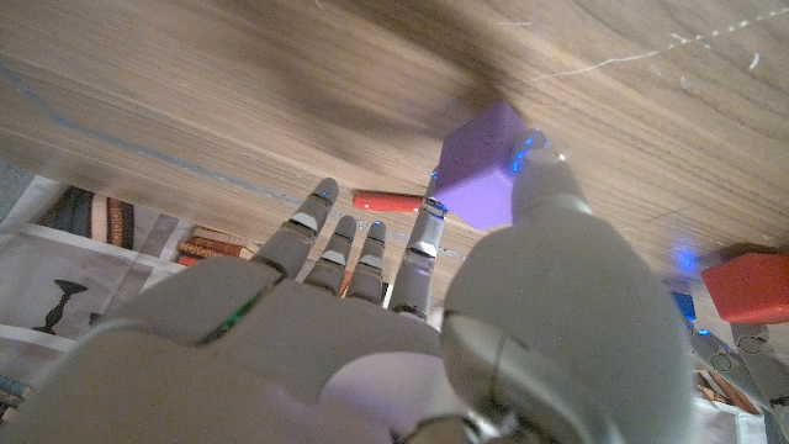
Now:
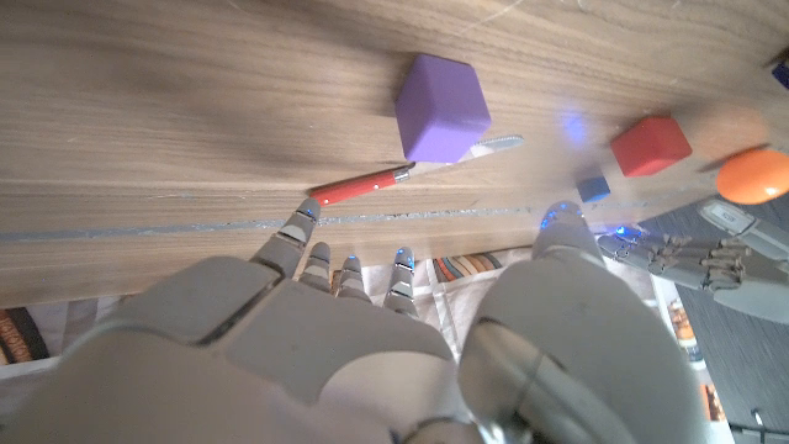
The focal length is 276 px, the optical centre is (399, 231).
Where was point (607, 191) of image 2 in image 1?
[693, 315]
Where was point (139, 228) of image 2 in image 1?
[216, 173]
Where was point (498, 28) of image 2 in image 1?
[575, 87]
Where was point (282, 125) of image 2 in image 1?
[342, 122]
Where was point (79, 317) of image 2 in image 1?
[162, 229]
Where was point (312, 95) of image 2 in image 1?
[372, 102]
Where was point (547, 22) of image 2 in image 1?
[637, 95]
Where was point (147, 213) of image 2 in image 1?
[224, 163]
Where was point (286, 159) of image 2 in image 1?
[340, 155]
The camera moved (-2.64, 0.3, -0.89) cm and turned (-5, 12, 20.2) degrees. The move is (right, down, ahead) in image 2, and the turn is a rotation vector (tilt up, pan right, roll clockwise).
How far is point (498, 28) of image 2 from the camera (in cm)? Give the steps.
Match in image 1: (575, 87)
Lens distortion: small, but non-square pixels can throw off triangulation
Depth ≈ 15.2 cm
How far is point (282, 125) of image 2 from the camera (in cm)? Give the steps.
Match in image 1: (342, 122)
Lens distortion: small, but non-square pixels can throw off triangulation
Depth ≈ 18.4 cm
